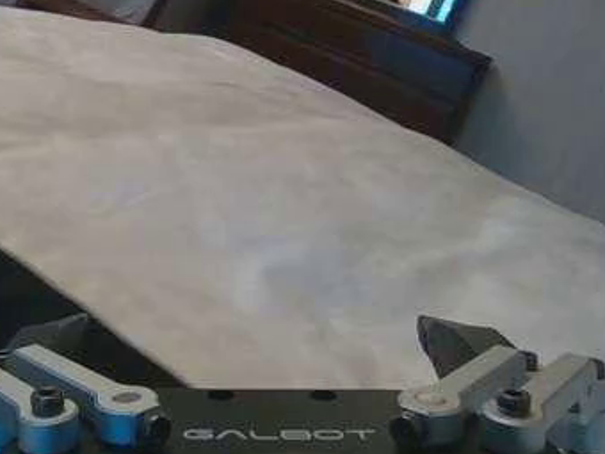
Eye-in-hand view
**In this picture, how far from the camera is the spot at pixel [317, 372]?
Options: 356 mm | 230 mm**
356 mm

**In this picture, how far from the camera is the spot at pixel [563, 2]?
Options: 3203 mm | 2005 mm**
3203 mm

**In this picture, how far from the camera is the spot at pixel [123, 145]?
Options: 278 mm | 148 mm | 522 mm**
522 mm

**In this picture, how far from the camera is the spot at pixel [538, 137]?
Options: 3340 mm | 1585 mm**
3340 mm

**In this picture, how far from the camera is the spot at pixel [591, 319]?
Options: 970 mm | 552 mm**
552 mm

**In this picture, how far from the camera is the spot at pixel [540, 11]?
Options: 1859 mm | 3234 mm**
3234 mm

